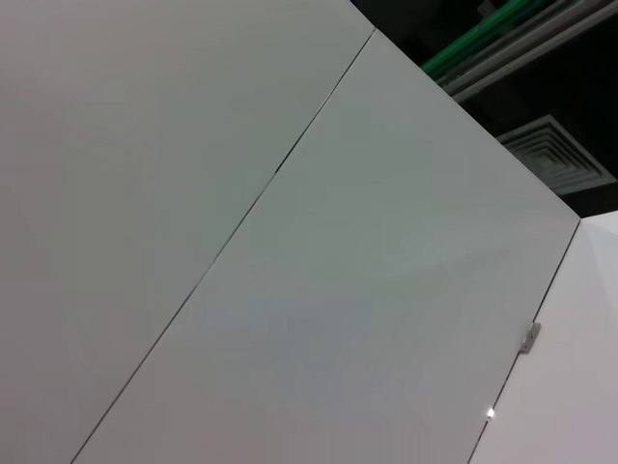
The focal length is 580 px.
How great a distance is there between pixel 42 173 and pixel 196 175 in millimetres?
144

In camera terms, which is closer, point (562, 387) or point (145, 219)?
point (145, 219)

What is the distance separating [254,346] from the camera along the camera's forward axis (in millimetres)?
607

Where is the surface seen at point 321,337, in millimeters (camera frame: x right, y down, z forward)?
(6, 114, 642)

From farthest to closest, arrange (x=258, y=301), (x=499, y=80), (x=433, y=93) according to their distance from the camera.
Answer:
(x=499, y=80), (x=433, y=93), (x=258, y=301)

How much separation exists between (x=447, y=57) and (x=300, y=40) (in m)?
1.995

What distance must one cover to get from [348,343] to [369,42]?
378 millimetres

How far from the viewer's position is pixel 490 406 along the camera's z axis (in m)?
0.735

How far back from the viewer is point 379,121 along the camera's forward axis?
727mm

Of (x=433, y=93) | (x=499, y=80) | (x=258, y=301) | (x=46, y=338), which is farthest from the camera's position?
(x=499, y=80)

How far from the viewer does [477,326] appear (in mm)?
742

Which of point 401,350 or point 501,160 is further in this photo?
point 501,160

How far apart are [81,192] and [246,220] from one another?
165 millimetres

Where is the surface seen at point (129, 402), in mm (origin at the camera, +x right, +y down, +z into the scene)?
(-172, 156, 546)

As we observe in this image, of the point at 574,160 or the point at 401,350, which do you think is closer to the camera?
the point at 401,350

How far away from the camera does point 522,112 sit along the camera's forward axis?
104.26 inches

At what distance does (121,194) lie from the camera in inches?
22.65

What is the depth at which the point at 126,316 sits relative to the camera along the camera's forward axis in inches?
21.94

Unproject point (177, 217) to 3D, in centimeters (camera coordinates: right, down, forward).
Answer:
(-14.1, -1.6, 59.5)

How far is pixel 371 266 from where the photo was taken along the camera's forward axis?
2.253 ft

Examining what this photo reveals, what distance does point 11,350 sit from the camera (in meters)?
0.513

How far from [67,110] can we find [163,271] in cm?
17.9

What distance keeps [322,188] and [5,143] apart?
323 mm
